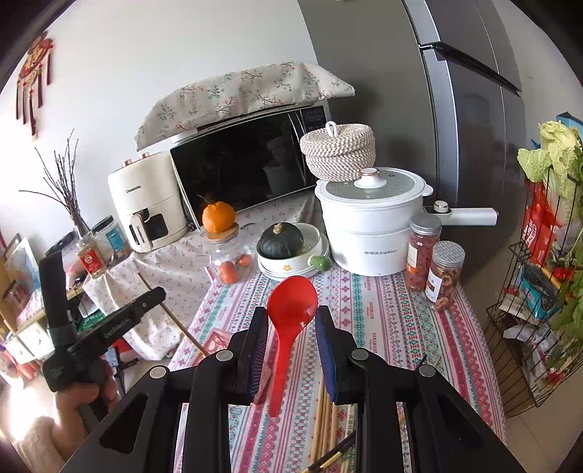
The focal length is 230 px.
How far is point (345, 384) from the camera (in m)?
0.062
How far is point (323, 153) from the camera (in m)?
0.404
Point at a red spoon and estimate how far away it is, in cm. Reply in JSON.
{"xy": [292, 304], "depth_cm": 11.3}
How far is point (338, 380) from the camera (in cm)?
6.4
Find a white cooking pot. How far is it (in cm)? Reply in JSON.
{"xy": [367, 212], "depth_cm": 35.8}
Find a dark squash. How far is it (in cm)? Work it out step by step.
Location: (282, 240)
Edges: (257, 244), (302, 237)
Apparent span = √((302 - 257)² + (244 - 237)²) = 46 px
True span ≈ 10.2 cm
Distance from the camera = focal length · true span / apparent span = 230 · 10.2 / 46 = 51.0 cm
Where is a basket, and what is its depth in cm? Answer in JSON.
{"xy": [337, 151], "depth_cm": 39.0}
